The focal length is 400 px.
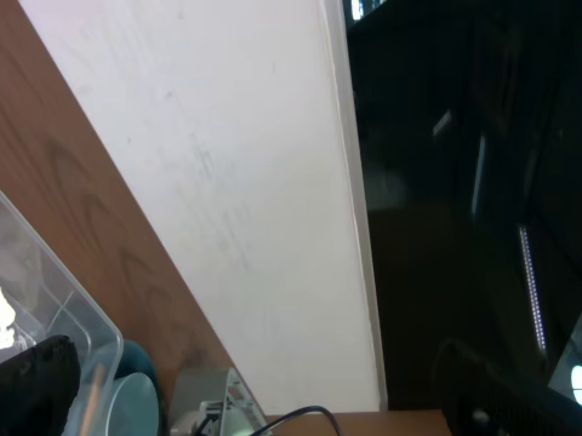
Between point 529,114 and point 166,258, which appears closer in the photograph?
point 529,114

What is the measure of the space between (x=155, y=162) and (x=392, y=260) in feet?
1.579

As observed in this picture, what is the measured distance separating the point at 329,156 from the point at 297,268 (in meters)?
0.259

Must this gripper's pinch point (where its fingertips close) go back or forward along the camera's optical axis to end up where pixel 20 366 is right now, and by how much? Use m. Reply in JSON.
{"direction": "back", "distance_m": 0.023}

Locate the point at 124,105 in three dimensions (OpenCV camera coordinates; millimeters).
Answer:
(-243, -163, 552)

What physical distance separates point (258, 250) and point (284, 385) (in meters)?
0.549

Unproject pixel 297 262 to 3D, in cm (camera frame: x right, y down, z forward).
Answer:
(1.1, 8.7, 77.5)

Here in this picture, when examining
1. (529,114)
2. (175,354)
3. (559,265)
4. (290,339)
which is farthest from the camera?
(290,339)

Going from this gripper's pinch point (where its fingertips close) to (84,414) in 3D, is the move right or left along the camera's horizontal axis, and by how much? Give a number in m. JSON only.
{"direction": "left", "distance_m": 0.177}

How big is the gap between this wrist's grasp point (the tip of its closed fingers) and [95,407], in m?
0.332

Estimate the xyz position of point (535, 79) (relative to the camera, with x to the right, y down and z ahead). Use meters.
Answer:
(0.331, -0.189, 0.566)

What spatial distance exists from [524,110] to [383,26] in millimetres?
251

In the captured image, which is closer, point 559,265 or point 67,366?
point 67,366

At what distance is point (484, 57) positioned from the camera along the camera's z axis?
1.782 ft

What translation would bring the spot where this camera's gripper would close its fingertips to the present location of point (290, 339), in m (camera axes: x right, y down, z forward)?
(0.006, 0.261, 0.860)

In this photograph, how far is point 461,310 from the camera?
0.899 metres

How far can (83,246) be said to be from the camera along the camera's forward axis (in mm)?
511

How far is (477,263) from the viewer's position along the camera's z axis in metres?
0.801

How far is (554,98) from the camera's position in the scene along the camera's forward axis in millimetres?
586

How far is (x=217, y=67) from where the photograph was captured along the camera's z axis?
0.524 meters

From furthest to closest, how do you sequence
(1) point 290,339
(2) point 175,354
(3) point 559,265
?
(1) point 290,339 > (3) point 559,265 > (2) point 175,354

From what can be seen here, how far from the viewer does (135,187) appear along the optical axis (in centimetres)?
64.8

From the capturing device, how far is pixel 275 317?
2.931ft

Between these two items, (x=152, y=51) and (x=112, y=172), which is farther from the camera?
(x=112, y=172)

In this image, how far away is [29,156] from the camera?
44.0cm

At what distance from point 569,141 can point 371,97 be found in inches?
12.50

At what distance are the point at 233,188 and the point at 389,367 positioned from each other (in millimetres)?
686
